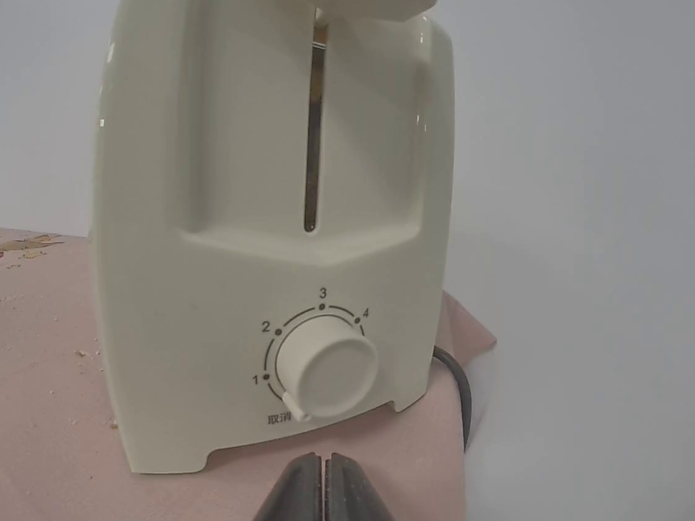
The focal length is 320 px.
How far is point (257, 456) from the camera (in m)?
0.109
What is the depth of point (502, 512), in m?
0.370
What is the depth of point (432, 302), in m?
0.131
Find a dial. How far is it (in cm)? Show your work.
Position in the image: (324, 376)
Endpoints: (275, 376), (377, 355)
Span in the image = sqrt((377 - 275)^2 + (376 - 355)^2) = 104 px
Actual span: about 3.2 cm
Depth = focal length * actual span / span in the image = 320 * 3.2 / 104 = 9.8 cm
